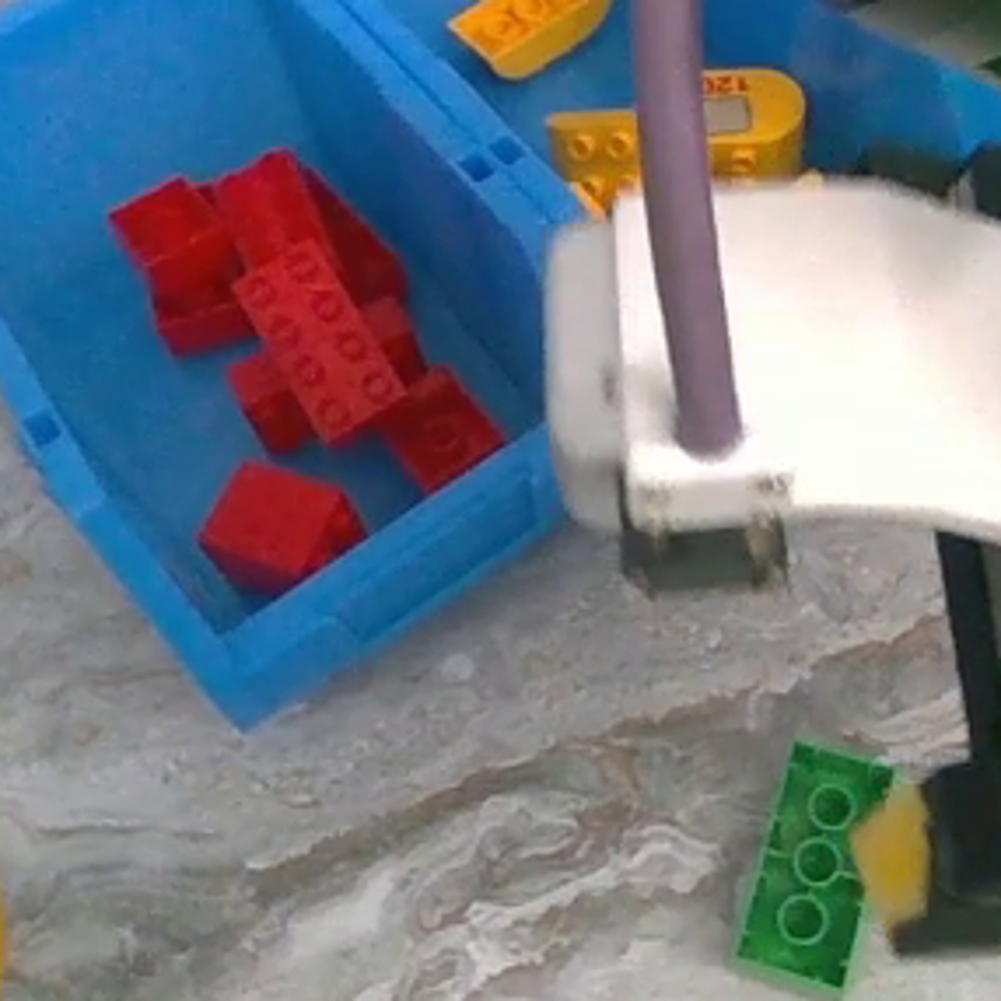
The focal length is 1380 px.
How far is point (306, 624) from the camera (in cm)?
39.5
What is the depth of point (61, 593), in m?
0.469
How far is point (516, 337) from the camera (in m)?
0.457
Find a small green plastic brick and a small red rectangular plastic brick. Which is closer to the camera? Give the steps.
Small green plastic brick: at (799, 918), depth: about 37.7 cm
Small red rectangular plastic brick: at (278, 523), depth: about 43.6 cm
Comparison: 37.7 < 43.6
Closer to the camera: small green plastic brick
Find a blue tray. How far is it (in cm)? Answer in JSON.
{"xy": [271, 22], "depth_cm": 50.6}
